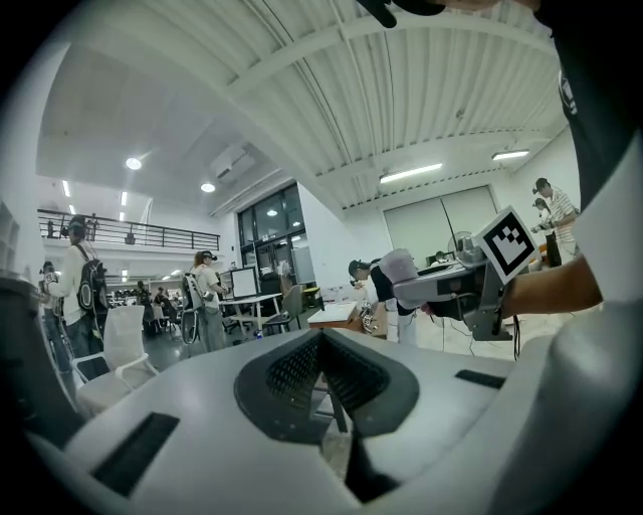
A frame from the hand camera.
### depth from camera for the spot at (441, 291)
0.14 metres

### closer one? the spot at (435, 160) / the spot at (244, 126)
the spot at (244, 126)

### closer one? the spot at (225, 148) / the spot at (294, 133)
the spot at (294, 133)

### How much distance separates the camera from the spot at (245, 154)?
4.28 metres

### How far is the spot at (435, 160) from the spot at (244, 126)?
3.25 metres

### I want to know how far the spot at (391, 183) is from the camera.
3.20 metres

